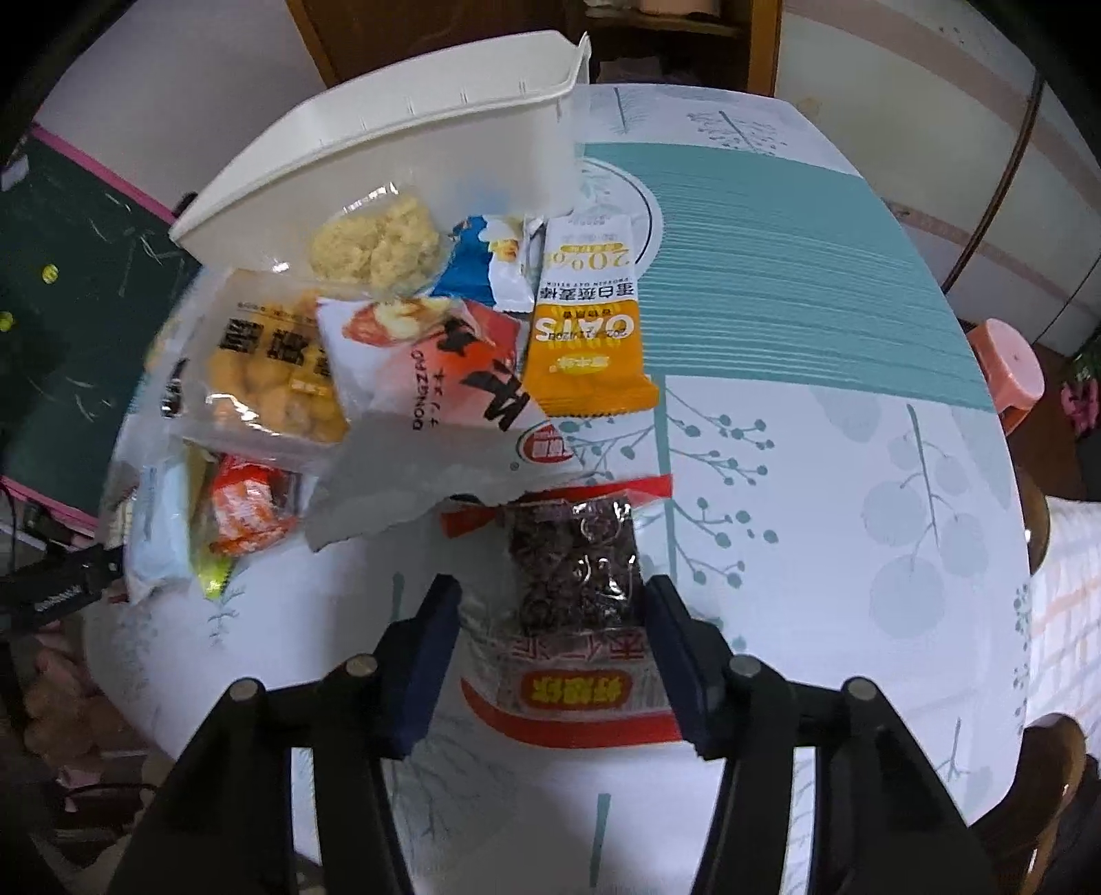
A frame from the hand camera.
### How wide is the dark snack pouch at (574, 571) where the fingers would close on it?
1.4 in

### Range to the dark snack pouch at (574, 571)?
4.7 in

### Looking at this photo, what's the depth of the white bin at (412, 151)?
6.1 in

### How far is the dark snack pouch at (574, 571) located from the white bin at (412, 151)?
8.1 in

